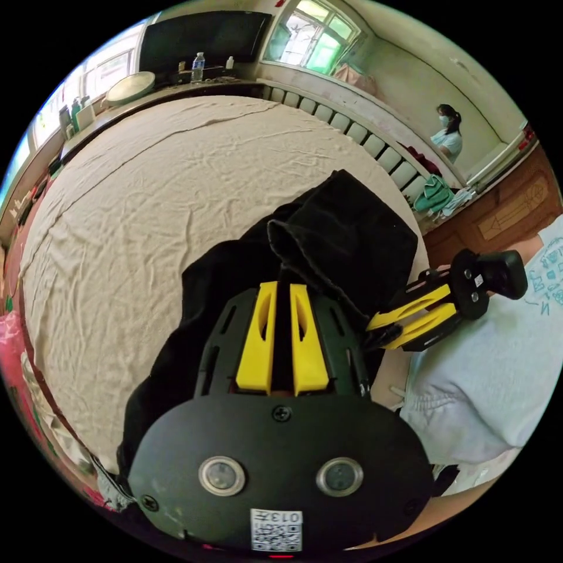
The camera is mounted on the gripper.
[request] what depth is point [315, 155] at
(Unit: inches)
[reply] 17.3 in from the camera.
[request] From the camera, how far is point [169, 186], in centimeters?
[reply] Close to 26.0 cm.
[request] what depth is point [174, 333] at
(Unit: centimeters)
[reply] That's 16.4 cm.
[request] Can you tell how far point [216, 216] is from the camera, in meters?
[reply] 0.272 m from the camera.
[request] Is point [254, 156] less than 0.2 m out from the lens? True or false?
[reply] false
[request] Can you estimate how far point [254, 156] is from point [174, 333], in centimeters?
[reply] Straight line: 44.9 cm.
